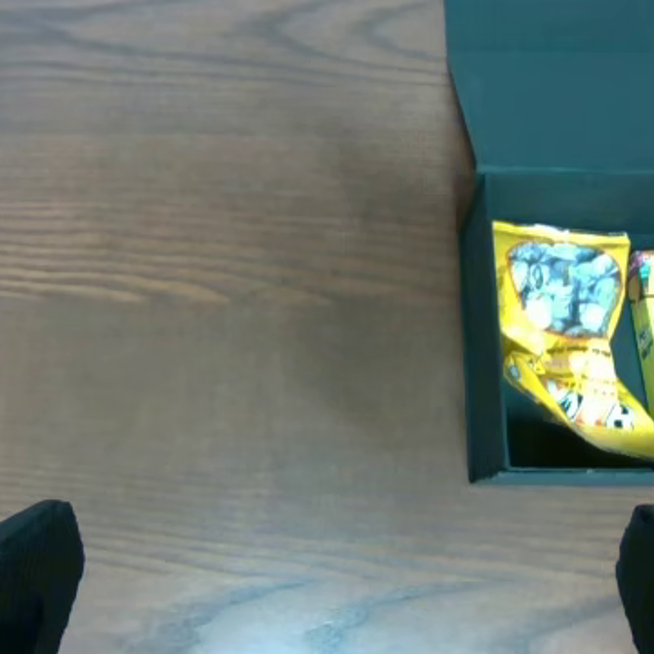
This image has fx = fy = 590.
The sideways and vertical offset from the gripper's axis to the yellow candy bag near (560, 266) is 0.141 m to the right and 0.061 m down.
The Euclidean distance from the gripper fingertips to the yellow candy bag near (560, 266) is 0.331 m.
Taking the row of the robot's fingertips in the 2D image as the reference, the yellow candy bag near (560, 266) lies above it.
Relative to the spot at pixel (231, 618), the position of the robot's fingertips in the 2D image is higher.
